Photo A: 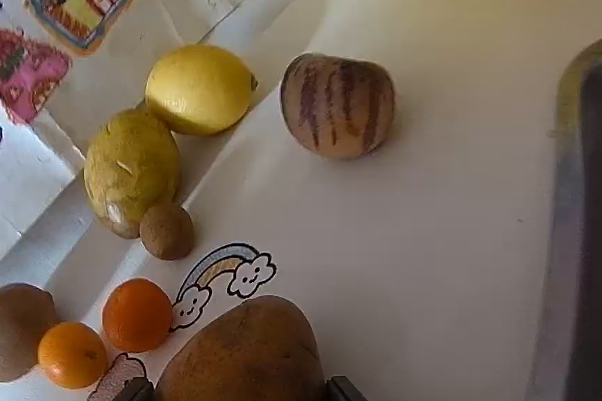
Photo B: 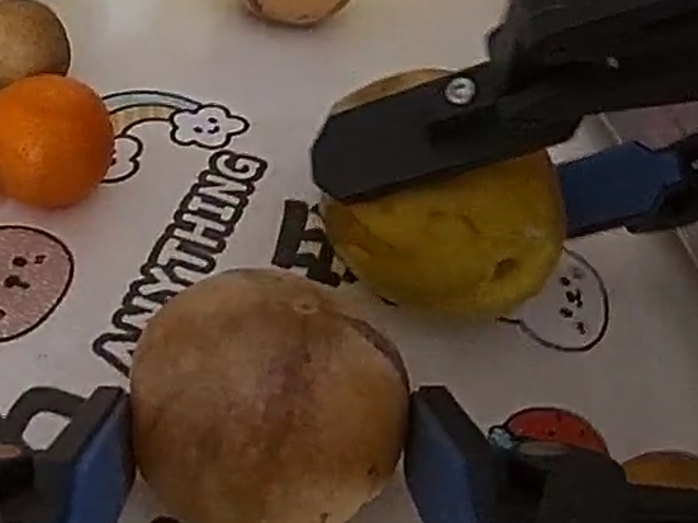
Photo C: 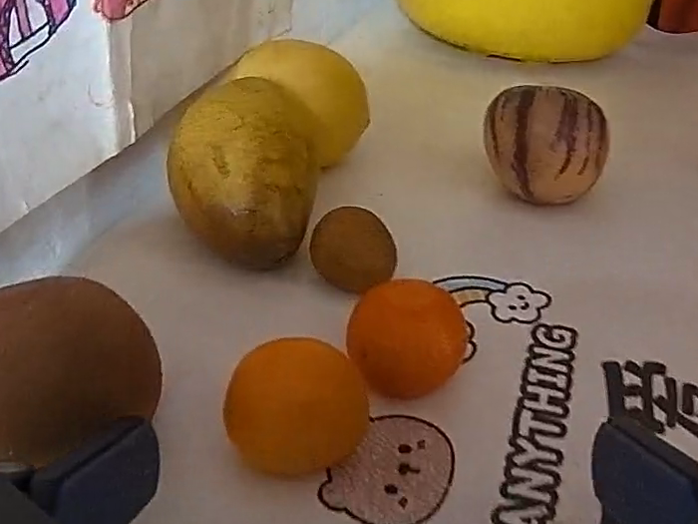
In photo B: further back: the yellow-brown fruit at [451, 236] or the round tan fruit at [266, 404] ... the yellow-brown fruit
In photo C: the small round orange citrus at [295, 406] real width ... 0.035m
